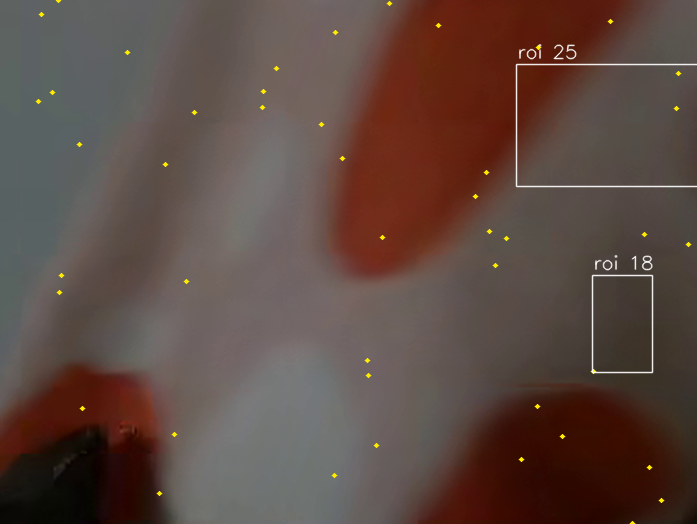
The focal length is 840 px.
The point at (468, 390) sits 2.7 inches from the camera.
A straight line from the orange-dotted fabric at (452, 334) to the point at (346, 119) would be 1.0 inches long.
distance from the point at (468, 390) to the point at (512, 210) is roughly 0.6 inches
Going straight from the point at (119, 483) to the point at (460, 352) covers 2.0 inches.
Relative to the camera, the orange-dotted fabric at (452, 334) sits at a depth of 2.8 inches.
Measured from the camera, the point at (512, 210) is 2.8 inches away.
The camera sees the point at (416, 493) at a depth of 2.7 inches.
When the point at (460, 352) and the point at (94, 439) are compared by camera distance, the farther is the point at (94, 439).
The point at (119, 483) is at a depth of 3.9 inches.
